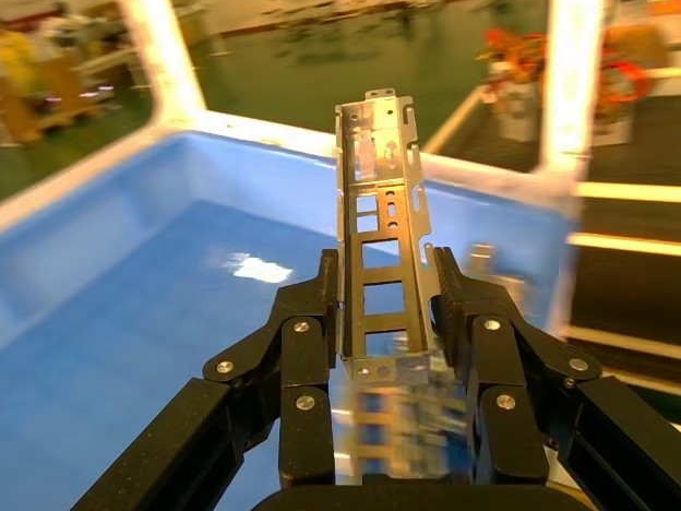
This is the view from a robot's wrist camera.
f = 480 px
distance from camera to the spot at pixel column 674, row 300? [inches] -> Estimated at 41.1 in.
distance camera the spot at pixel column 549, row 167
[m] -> Its depth is about 0.426 m.
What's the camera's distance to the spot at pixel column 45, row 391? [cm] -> Close to 38.4 cm.
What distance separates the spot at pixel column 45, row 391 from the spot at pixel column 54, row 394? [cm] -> Around 0.9 cm.
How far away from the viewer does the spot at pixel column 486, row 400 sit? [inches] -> About 3.6 in.
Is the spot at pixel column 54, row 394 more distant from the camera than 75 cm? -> No.
